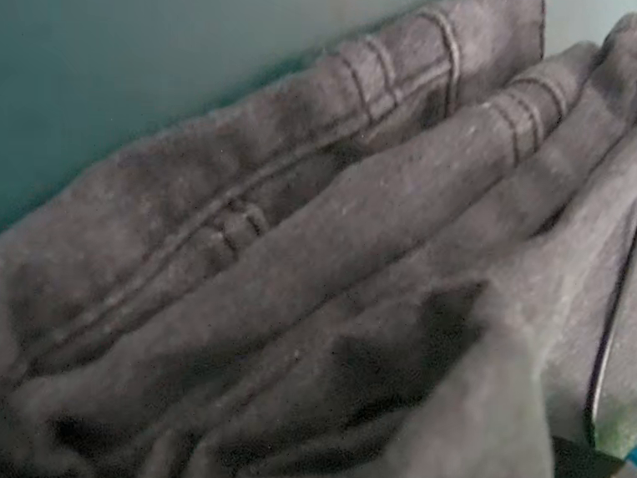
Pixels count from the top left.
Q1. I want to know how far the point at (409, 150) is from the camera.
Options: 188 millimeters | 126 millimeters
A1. 126 millimeters

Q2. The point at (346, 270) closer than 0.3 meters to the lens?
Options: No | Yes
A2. Yes

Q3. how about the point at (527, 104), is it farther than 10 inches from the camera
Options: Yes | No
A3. No

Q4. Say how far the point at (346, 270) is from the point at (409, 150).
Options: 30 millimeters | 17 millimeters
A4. 30 millimeters

